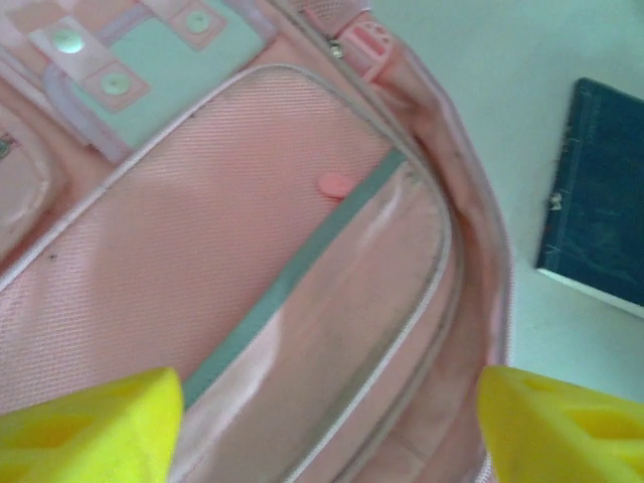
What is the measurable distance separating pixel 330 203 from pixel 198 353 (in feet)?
0.321

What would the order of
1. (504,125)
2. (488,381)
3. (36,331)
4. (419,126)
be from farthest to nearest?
(504,125)
(419,126)
(36,331)
(488,381)

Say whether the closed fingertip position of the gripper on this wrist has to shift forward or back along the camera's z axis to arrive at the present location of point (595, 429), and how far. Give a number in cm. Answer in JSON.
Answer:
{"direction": "back", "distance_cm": 2.2}

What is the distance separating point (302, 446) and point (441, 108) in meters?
0.199

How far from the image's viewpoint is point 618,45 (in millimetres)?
368

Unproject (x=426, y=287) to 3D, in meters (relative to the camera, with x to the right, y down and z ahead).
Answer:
(0.052, 0.023, 0.198)

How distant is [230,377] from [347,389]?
5.5 centimetres

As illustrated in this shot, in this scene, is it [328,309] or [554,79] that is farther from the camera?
[554,79]

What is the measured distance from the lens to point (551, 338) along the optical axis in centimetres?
28.4

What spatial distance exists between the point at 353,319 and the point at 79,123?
0.559 feet

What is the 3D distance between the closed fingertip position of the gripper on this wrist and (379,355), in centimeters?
10.2

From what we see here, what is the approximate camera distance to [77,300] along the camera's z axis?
0.585 ft

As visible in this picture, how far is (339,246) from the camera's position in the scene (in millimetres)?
198

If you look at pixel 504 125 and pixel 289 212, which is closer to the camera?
pixel 289 212

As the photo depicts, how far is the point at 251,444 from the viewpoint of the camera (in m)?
0.178

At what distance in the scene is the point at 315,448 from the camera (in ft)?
0.584

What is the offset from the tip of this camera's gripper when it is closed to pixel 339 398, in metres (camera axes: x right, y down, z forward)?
(0.006, 0.039, 0.092)

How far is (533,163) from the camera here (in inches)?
12.46

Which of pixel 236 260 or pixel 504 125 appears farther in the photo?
pixel 504 125

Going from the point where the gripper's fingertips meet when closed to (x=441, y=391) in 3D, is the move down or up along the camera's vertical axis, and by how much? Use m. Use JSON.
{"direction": "down", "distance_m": 0.042}

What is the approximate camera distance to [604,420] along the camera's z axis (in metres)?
0.071

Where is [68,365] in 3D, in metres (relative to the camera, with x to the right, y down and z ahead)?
(-0.110, 0.054, 0.171)

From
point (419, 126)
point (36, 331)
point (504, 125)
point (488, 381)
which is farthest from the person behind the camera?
point (504, 125)

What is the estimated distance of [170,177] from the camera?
19.7 centimetres

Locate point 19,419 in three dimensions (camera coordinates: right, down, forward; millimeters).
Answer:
(-53, 31, 69)

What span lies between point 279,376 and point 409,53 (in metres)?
0.204

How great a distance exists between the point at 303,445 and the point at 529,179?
260 millimetres
